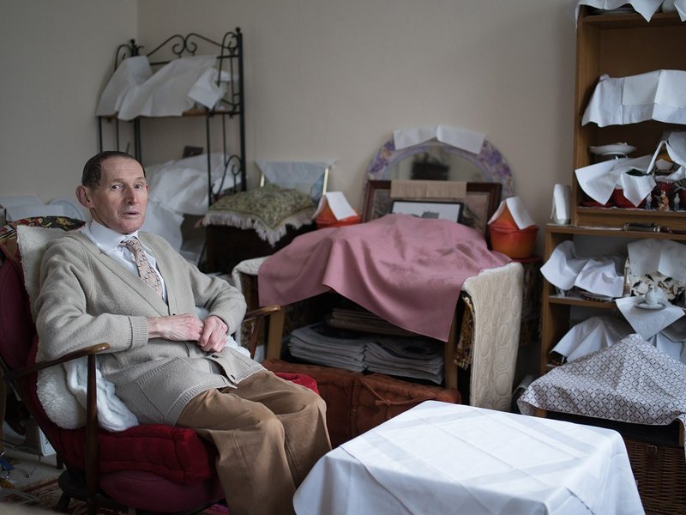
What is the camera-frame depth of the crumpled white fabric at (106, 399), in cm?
227.3
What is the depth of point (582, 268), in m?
3.271
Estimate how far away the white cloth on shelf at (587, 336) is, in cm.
325.6
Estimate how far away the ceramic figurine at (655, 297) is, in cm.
303.1
